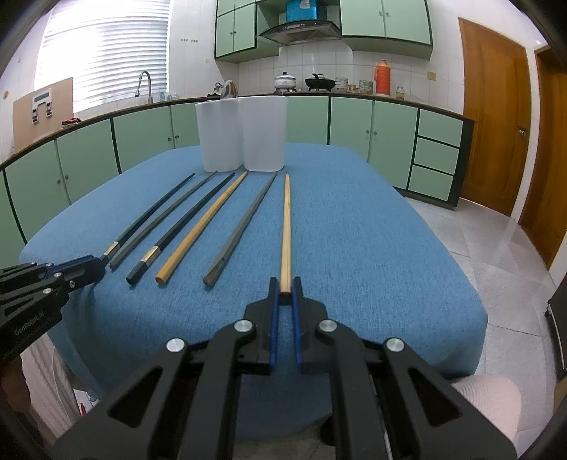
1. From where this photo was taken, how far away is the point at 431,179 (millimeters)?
The point at 431,179 sits about 1396 millimeters away.
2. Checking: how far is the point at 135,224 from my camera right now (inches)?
Roughly 7.6 inches from the viewpoint.
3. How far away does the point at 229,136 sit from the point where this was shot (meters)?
0.316 meters from the camera.
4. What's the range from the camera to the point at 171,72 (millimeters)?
Estimated at 1552 millimeters.
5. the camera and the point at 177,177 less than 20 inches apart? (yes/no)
yes
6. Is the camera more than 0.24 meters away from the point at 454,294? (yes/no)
no
